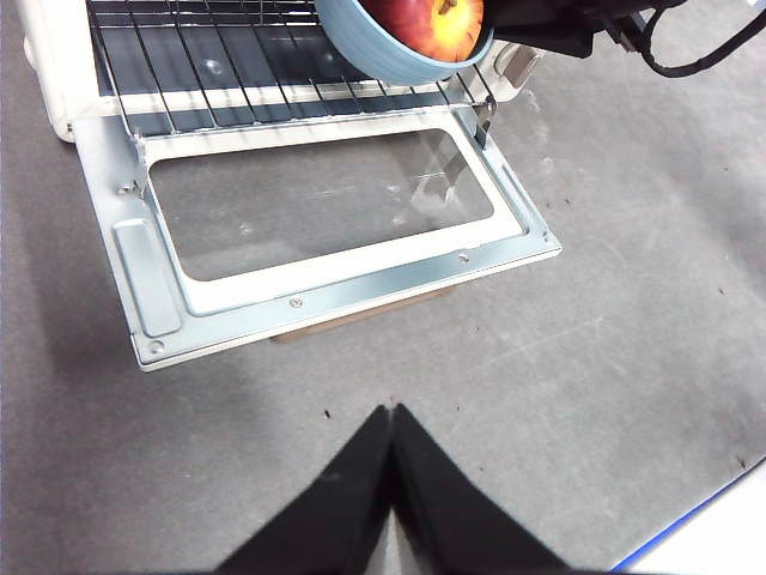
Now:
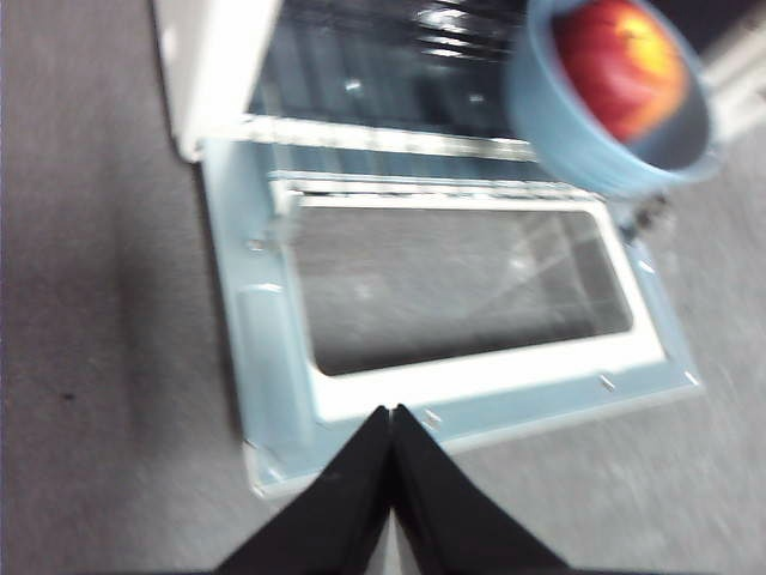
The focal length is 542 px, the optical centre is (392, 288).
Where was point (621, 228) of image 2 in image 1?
[475, 136]
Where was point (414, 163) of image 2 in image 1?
[269, 111]
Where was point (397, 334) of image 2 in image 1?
[282, 256]
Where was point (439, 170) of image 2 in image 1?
[290, 115]
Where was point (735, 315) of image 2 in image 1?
[618, 199]
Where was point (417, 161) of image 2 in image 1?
[271, 109]
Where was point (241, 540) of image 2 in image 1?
[156, 425]
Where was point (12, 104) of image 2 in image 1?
out of view
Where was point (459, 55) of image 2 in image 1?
[305, 24]
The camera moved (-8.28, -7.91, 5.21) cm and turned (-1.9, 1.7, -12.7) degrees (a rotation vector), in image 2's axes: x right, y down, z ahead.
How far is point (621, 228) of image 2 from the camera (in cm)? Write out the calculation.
Same point in image 1: (475, 136)
Lens distortion: small
Without the rotation = (475, 136) rotated by (1.9, -1.7, 12.7) degrees = (493, 138)
Shift in x = 493 − 621 = -128 px
Pixels from centre = 493 − 392 = 101 px
Depth = (focal length × move right − pixels from centre × move ahead) / shift = (542 × (-8.28) − 101 × 5.21) / (-128) = (-4487.76 − 526.21) / (-128) = -5013.97 / (-128) = 39.2 cm
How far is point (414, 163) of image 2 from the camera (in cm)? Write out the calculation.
Same point in image 1: (269, 111)
Lens distortion: small
Without the rotation = (269, 111) rotated by (1.9, -1.7, 12.7) degrees = (295, 65)
Shift in x = 295 − 414 = -119 px
Pixels from centre = 295 − 392 = -97 px
Depth = (focal length × move right − pixels from centre × move ahead) / shift = (542 × (-8.28) − (-97) × 5.21) / (-119) = (-4487.76 − (-505.37)) / (-119) = -3982.39 / (-119) = 33.5 cm
